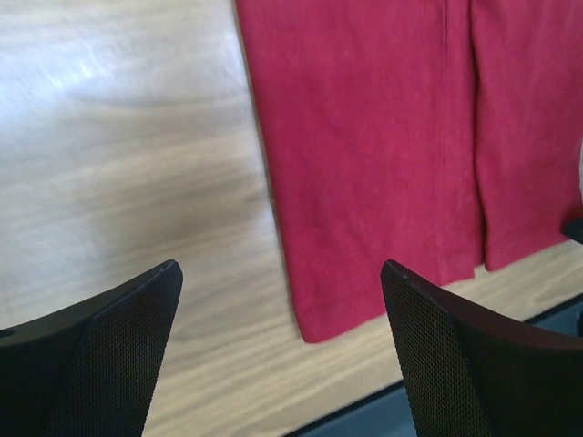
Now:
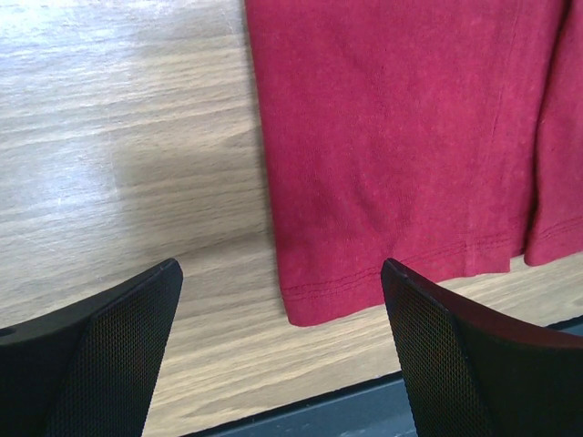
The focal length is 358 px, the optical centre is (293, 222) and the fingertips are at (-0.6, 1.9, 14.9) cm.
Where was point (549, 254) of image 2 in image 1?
[503, 260]
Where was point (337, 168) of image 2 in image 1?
[331, 211]
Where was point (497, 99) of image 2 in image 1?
[441, 147]
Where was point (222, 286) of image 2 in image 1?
[247, 316]
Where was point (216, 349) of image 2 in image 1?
[244, 374]
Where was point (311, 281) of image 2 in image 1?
[319, 303]
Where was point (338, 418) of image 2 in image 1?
[353, 432]
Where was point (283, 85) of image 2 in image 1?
[287, 153]
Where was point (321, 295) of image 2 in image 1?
[329, 314]
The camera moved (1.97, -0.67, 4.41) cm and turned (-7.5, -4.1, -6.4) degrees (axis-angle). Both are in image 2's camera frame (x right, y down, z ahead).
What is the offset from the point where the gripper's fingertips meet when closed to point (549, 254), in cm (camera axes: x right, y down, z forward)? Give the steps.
Match in image 1: (503, 260)
Lens distortion: small
Without the rotation = (503, 260) rotated by (7.5, 4.1, 6.4) degrees = (533, 239)
Shift in x = 533 − 549 = -16 px
Pixels from centre = 533 − 293 = 240 px
Depth = (focal length × move right − pixels from centre × move ahead) ÷ shift = (358 × 1.97 − 240 × 4.41) ÷ (-16) = (705.26 − 1058.4) ÷ (-16) = -353.14 ÷ (-16) = 22.1 cm
Right of the camera ≈ 16.0 cm
Down from the camera ≈ 2.0 cm
Offset = (right, down, depth) − fingertips = (16.0, 2.0, 22.1) − (-0.6, 1.9, 14.9) = (16.6, 0.1, 7.2) cm
Between the fingers? no
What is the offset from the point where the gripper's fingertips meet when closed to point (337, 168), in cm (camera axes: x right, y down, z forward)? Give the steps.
Match in image 1: (331, 211)
Lens distortion: small
Without the rotation = (331, 211) rotated by (7.5, 4.1, 6.4) degrees = (361, 169)
Shift in x = 361 − 337 = 24 px
Pixels from centre = 361 − 293 = 68 px
Depth = (focal length × move right − pixels from centre × move ahead) ÷ shift = (358 × 1.97 − 68 × 4.41) ÷ 24 = (705.26 − 299.88) ÷ 24 = 405.38 ÷ 24 = 16.9 cm
Right of the camera = (x − centre x) × depth ÷ focal length = (337 − 293) × 16.9 ÷ 358 = 2.1 cm
Down from the camera = (y − centre y) × depth ÷ focal length = (168 − 222) × 16.9 ÷ 358 = -2.5 cm
Offset = (right, down, depth) − fingertips = (2.1, -2.5, 16.9) − (-0.6, 1.9, 14.9) = (2.7, -4.4, 2.0) cm
Between the fingers? no
